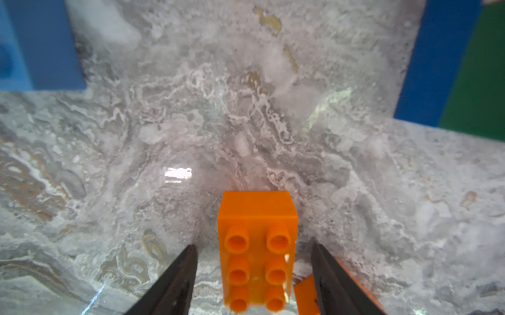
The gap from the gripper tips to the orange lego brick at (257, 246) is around 2.8 centimetres.
